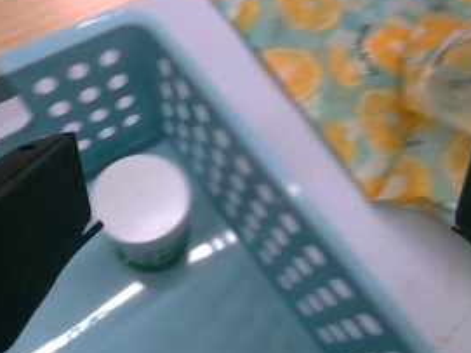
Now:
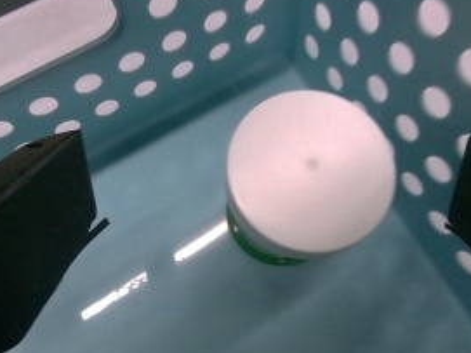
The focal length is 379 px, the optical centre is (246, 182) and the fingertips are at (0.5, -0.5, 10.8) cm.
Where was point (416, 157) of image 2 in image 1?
[224, 190]
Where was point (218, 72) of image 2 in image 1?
[110, 144]
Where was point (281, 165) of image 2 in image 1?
[123, 198]
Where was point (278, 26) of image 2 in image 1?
[148, 115]
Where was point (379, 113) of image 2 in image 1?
[200, 165]
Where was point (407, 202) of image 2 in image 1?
[233, 224]
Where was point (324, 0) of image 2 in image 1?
[162, 102]
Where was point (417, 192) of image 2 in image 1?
[233, 214]
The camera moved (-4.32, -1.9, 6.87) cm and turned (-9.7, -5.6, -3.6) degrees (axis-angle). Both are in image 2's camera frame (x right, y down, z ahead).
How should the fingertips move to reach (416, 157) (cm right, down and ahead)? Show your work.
Same point in image 1: (224, 190)
Lens distortion: small
Corrected for the turn = (224, 190) rotated by (9.7, 5.6, 3.6) degrees = (263, 125)
Disparity in x = 263 - 416 = -153 px
Pixels from centre = 263 - 246 = 17 px
Depth = (focal length * move right - pixels from centre * move ahead) / disparity = (379 * (-4.32) - 17 * 6.87) / (-153) = (-1637.28 - 116.79) / (-153) = -1754.07 / (-153) = 11.5 cm
Right of the camera = (x - centre x) * depth / focal length = (416 - 246) * 11.5 / 379 = 5.2 cm
Down from the camera = (y - centre y) * depth / focal length = (157 - 182) * 11.5 / 379 = -0.8 cm
Offset = (right, down, depth) - fingertips = (5.2, -0.8, 11.5) - (0.5, -0.5, 10.8) = (4.7, -0.3, 0.7) cm
Is that point where the fingertips would close? maybe
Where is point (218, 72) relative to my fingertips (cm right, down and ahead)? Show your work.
Same point in image 1: (110, 144)
Lens distortion: small
Corrected for the turn = (110, 144) rotated by (9.7, 5.6, 3.6) degrees = (151, 72)
Disparity in x = 151 - 218 = -67 px
Pixels from centre = 151 - 246 = -95 px
Depth = (focal length * move right - pixels from centre * move ahead) / disparity = (379 * (-4.32) - (-95) * 6.87) / (-67) = (-1637.28 - (-652.65)) / (-67) = -984.63 / (-67) = 14.7 cm
Right of the camera = (x - centre x) * depth / focal length = (218 - 246) * 14.7 / 379 = -1.1 cm
Down from the camera = (y - centre y) * depth / focal length = (72 - 182) * 14.7 / 379 = -4.3 cm
Offset = (right, down, depth) - fingertips = (-1.1, -4.3, 14.7) - (0.5, -0.5, 10.8) = (-1.6, -3.8, 3.9) cm
Is that point where the fingertips would close? no
